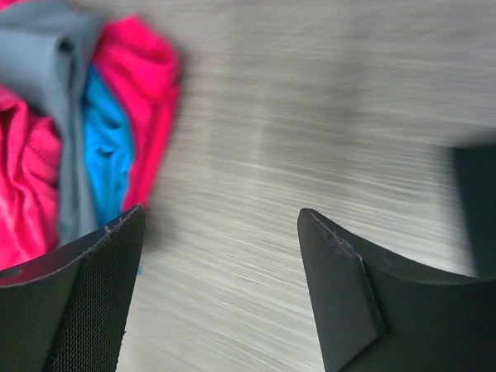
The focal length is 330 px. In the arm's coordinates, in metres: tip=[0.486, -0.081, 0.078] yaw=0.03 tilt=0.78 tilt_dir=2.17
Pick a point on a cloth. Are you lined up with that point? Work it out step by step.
Cloth: at (14, 144)
Where the gripper would land if it went straight down: (271, 183)
Gap right in the image: about -0.128 m
Gap up in the image: about 0.026 m
Image right, in the arm's axes = (cos(yaw), sin(yaw)) = (cos(0.03), sin(0.03)) = (1.000, 0.030)
Image up, in the arm's axes = (-sin(yaw), cos(yaw)) = (-0.030, 1.000)
Move = gap right * image right + gap up * image up = -0.128 * (1.000, 0.030) + 0.026 * (-0.030, 1.000) = (-0.129, 0.022) m
New position = tip + move = (0.486, -0.081) + (-0.129, 0.022) = (0.357, -0.059) m
Distance to move = sqrt((-0.129)^2 + 0.022^2) = 0.131 m
Lined up (within 0.02 m)? 0.131 >= 0.02, so no
